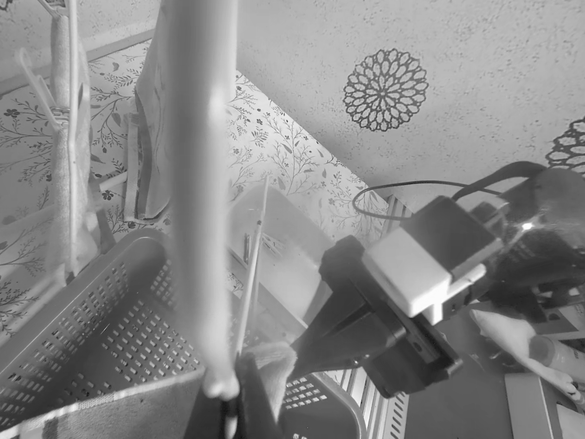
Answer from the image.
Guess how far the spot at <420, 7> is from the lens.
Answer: About 56.9 cm.
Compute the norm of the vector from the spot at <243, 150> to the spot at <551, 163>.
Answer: About 62.4 cm.
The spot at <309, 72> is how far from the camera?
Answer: About 70.5 cm.
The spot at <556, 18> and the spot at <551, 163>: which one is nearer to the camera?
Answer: The spot at <556, 18>.
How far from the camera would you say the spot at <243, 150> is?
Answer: About 57.8 cm.
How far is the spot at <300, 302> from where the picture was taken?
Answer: About 49.1 cm.
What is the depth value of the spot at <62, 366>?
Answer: About 26.8 cm.
